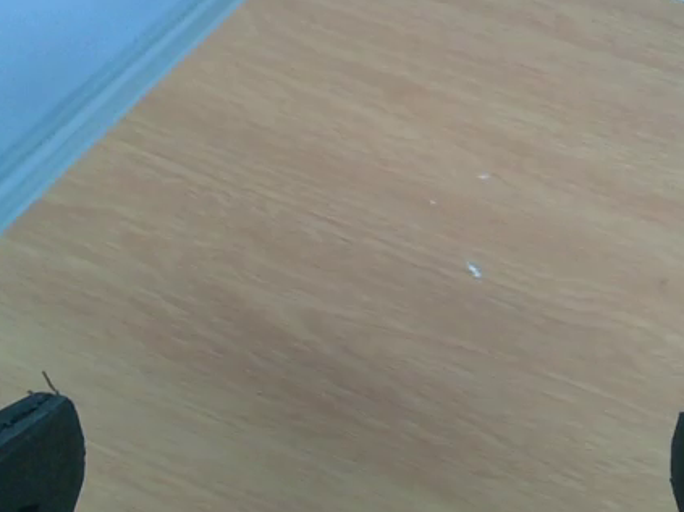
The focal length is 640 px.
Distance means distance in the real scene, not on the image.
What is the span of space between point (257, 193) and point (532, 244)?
0.447 feet

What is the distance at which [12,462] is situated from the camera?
0.277 feet

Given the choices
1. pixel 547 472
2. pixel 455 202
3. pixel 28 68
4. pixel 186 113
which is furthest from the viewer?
pixel 28 68

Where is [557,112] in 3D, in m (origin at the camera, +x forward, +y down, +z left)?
(0.363, -0.085, -0.127)

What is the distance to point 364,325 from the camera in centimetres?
27.2

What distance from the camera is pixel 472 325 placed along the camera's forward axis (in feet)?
0.90

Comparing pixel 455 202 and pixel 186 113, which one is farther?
pixel 186 113

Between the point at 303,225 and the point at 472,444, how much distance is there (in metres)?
0.12

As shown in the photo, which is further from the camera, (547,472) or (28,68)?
(28,68)

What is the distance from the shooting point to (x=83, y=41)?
15.41 inches

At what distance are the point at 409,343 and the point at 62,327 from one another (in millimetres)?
142

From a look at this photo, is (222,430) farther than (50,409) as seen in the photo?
Yes

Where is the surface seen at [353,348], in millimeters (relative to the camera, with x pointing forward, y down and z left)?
(266, 38, -5)

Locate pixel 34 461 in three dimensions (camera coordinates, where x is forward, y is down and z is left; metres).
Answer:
(0.089, 0.028, 0.041)

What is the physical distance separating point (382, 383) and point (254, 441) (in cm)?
5.4

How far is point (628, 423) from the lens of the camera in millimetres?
254

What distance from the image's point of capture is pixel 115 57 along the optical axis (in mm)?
413

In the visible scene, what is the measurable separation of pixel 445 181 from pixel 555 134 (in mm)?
79

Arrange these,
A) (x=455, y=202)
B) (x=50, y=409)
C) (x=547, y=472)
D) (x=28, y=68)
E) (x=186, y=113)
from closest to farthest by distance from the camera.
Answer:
(x=50, y=409) < (x=547, y=472) < (x=455, y=202) < (x=186, y=113) < (x=28, y=68)

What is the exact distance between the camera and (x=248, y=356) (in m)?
0.26

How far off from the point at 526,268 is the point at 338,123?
0.13m

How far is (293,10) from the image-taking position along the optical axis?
404mm

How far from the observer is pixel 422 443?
244 millimetres
